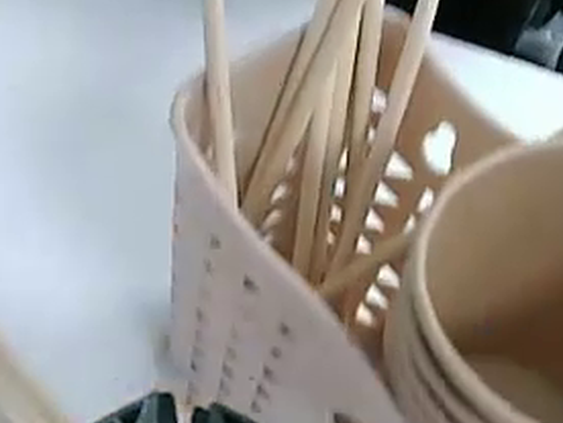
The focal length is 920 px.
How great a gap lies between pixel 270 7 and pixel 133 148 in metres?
0.106

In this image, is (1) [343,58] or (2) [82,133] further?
(2) [82,133]

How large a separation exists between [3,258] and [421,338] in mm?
235

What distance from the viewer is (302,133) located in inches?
9.74

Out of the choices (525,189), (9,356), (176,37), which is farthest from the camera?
(176,37)

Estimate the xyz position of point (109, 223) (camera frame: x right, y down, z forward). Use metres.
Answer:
(-0.072, 0.005, 0.379)

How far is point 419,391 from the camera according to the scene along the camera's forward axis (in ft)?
0.590

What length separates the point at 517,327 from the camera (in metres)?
0.238

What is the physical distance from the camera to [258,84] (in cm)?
23.9

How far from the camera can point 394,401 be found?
19.1cm

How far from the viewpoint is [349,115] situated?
25.5 cm

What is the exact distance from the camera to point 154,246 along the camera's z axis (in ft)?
1.238

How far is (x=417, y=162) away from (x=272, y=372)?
73mm

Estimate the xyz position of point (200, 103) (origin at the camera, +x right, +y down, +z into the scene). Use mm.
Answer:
(-20, -26, 226)

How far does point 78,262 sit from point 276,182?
143mm

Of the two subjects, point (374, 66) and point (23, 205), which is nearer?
point (374, 66)

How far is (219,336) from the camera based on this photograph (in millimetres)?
266

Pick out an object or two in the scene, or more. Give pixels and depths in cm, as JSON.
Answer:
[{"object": "basket", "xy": [249, 313], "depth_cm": 23.1}]
